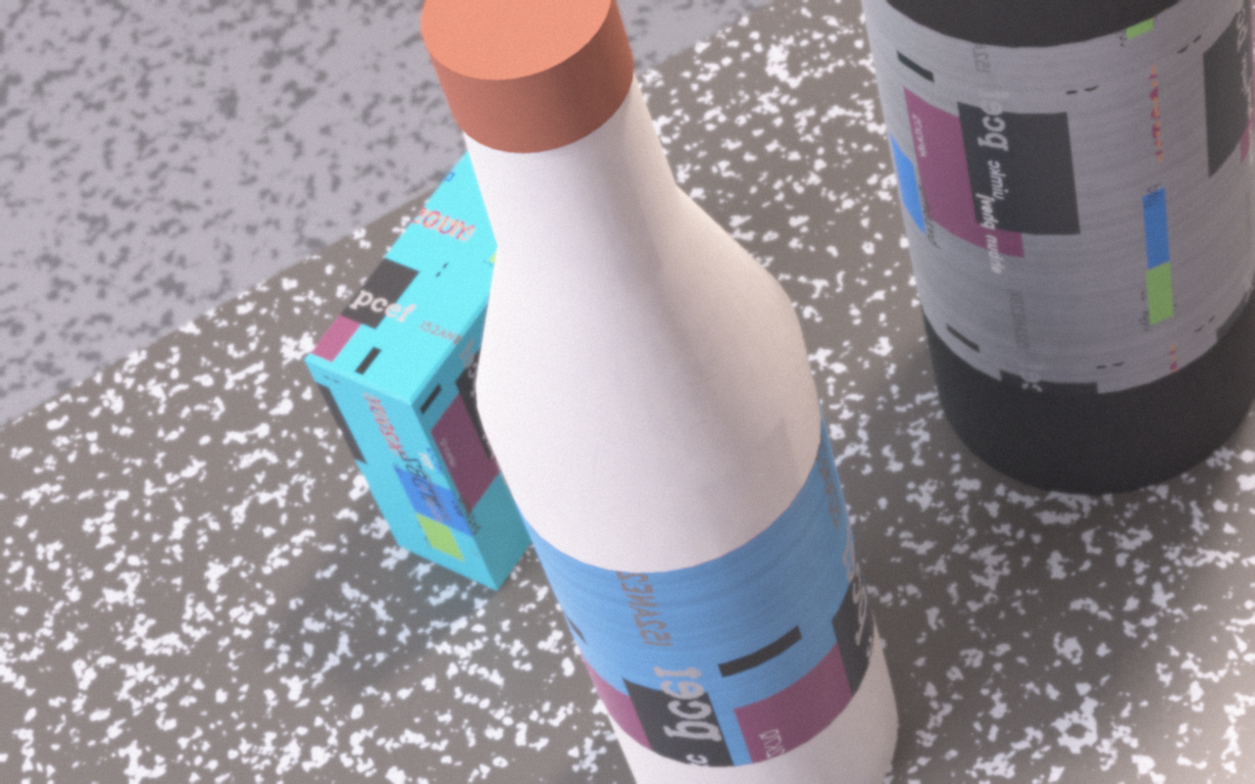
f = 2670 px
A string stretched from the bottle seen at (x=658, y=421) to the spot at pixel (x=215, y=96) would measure 1.65 m.
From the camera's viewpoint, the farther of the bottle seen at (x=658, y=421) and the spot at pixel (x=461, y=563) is the spot at pixel (x=461, y=563).
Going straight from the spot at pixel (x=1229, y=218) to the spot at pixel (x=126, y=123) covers 1.60 m.
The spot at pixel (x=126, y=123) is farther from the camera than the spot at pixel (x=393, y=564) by 1.42 m.
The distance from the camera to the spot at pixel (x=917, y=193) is 0.55 m.
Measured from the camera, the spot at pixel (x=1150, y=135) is 0.51 m away.
